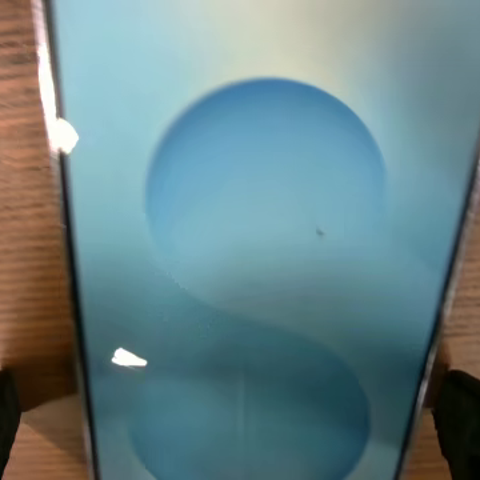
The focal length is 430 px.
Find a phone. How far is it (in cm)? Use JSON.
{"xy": [286, 120], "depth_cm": 7.3}
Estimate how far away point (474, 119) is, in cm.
7.5
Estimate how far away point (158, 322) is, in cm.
8.7
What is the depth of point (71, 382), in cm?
9.8
